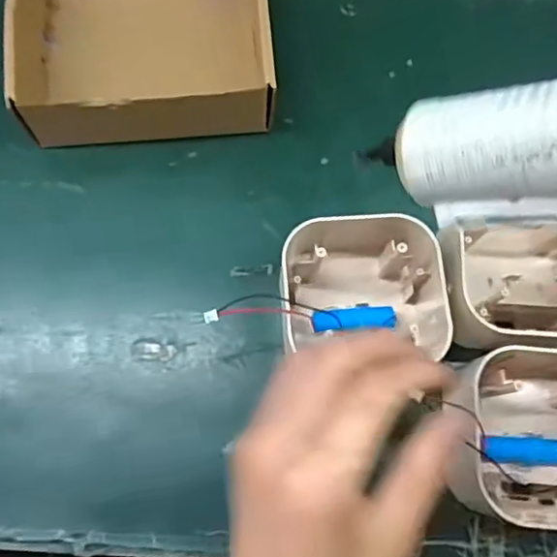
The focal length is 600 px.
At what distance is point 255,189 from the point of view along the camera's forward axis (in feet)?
1.336

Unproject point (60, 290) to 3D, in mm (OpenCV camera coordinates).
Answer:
(-141, 7, 382)

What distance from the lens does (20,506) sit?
34.1 centimetres

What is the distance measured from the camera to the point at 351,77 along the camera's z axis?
1.460 ft

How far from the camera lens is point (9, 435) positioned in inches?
13.82

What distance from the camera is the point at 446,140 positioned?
215mm

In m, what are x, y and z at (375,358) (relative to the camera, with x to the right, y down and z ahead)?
(0.037, 0.031, 0.236)

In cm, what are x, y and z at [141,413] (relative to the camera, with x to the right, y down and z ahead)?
(-8.3, 8.1, 36.5)

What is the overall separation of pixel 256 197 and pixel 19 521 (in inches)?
9.53

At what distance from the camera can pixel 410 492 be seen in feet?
0.777

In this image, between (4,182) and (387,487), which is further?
(4,182)

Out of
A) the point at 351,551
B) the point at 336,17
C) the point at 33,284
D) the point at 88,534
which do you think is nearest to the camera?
the point at 351,551

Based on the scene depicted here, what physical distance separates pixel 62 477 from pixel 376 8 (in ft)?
1.287

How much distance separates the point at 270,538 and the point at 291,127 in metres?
0.283

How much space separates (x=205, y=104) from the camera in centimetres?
39.0

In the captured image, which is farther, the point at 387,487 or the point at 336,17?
the point at 336,17

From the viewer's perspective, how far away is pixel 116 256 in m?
0.392

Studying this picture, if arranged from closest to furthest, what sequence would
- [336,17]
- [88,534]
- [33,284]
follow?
[88,534] → [33,284] → [336,17]

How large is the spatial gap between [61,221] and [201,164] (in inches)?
4.00

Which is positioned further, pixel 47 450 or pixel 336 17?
pixel 336 17

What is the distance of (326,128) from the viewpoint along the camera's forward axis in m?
0.429

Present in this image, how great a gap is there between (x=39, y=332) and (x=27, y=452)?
72mm

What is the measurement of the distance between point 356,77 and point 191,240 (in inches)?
7.05
